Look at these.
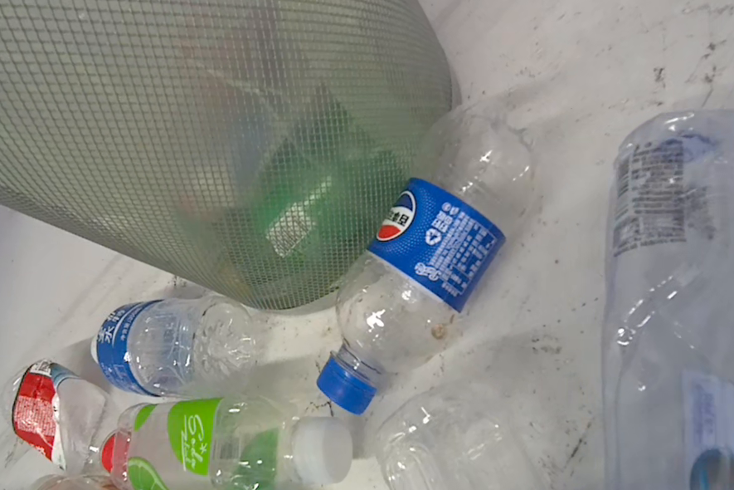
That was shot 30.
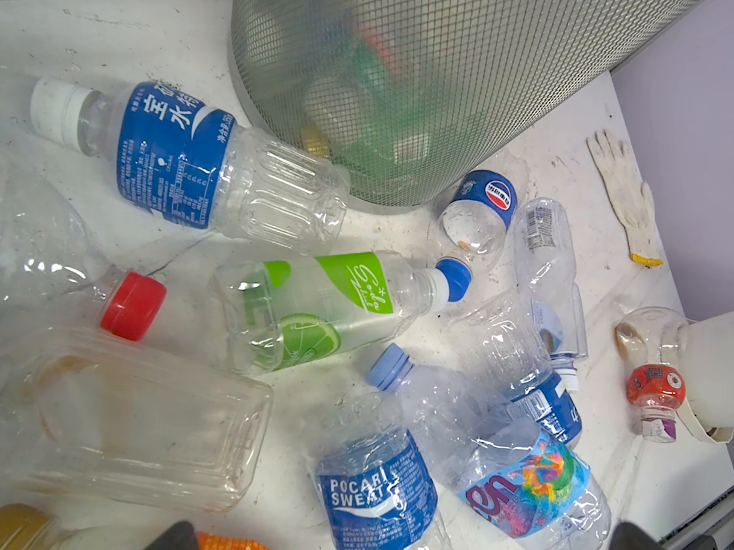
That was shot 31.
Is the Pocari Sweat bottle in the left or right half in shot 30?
right
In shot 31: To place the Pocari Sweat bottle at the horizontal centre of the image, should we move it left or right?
right
